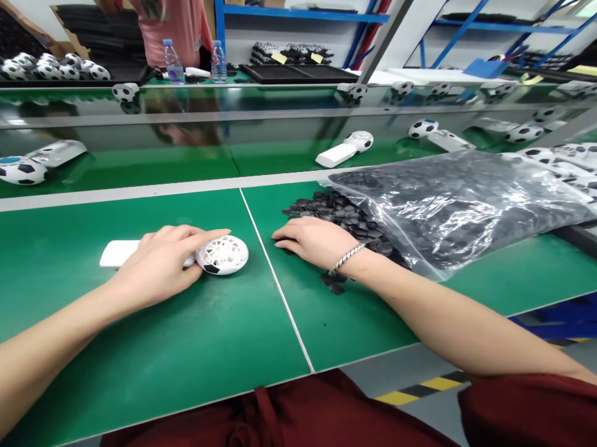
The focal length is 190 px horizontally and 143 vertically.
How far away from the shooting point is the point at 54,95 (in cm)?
50.1

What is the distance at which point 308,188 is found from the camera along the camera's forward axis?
1.313ft

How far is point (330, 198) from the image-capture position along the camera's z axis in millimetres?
371

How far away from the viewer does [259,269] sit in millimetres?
262

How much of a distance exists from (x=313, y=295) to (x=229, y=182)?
0.28 metres

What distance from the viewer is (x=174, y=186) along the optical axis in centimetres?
30.5

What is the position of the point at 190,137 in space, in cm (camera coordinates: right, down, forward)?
(-68.6, -74.3, 110.8)

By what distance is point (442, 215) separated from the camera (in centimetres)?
33.2

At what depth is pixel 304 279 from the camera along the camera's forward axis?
270 mm

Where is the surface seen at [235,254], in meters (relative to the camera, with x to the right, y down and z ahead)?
(-0.074, 0.048, 0.218)

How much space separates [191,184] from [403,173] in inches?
14.61

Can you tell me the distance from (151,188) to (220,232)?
204 millimetres

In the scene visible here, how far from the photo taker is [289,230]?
9.91 inches

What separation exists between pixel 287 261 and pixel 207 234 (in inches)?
5.00

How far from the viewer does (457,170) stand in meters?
0.40

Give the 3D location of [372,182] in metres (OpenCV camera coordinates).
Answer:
(0.120, -0.093, 0.369)

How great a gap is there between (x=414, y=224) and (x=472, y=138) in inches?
29.85

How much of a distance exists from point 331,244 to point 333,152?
1.129ft
